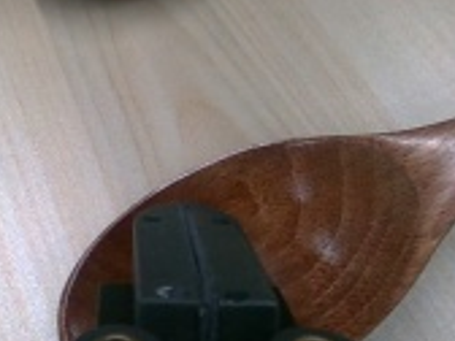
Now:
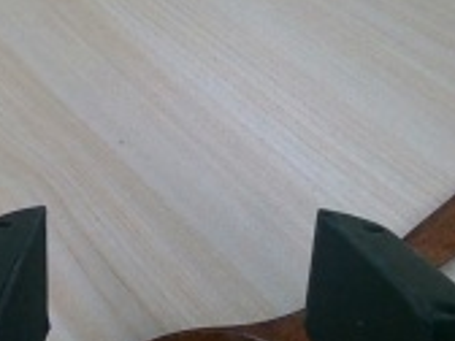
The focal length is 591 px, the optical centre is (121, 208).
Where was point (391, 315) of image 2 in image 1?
on the gripper
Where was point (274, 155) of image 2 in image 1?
out of view
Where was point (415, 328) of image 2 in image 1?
on the gripper
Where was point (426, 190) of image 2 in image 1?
out of view
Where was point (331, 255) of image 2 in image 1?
on the gripper
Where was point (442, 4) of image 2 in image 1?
out of view
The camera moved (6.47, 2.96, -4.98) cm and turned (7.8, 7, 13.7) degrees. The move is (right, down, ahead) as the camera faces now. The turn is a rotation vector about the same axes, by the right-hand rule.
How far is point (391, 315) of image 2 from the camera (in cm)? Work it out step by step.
In image 1: it moves with the camera, so can't triangulate
Estimated depth ≈ 7.4 cm
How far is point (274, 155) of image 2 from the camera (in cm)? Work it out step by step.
In image 1: out of view, so can't triangulate
Estimated depth ≈ 15.7 cm
